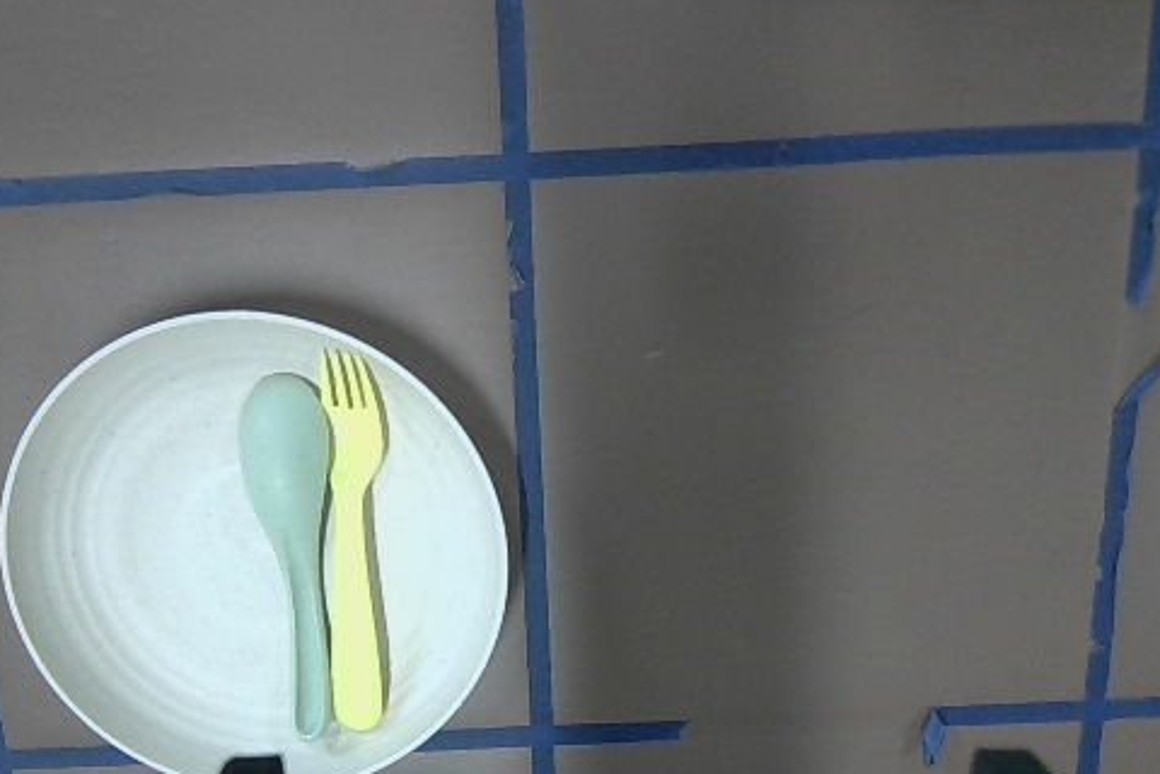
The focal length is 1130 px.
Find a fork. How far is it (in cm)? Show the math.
Position in the image: (349, 397)
Edge pixels: (350, 353), (365, 730)
Size in the image = √((365 - 350)² + (730 - 353)²) = 377 px
True size ≈ 15.7 cm
Distance = focal length × true size / size in the image = 1130 × 15.7 / 377 = 47.1 cm
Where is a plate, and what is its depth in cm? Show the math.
Position in the image: (146, 586)
Edge pixels: (1, 551), (506, 551)
Size in the image = 506 - 1 = 505 px
True size ≈ 20.0 cm
Distance = focal length × true size / size in the image = 1130 × 20.0 / 505 = 44.8 cm
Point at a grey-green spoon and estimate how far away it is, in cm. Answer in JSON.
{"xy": [286, 439], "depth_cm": 44.1}
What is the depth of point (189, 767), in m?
0.47
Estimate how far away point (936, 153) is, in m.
0.43
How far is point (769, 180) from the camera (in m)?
0.43
